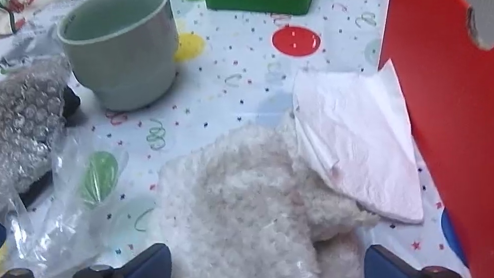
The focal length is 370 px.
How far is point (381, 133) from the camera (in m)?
0.23
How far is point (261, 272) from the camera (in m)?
0.14
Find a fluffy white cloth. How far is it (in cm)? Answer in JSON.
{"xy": [262, 242], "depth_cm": 14.0}
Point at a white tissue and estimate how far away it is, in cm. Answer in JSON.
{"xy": [351, 119], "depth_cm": 23.3}
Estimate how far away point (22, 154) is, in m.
0.21
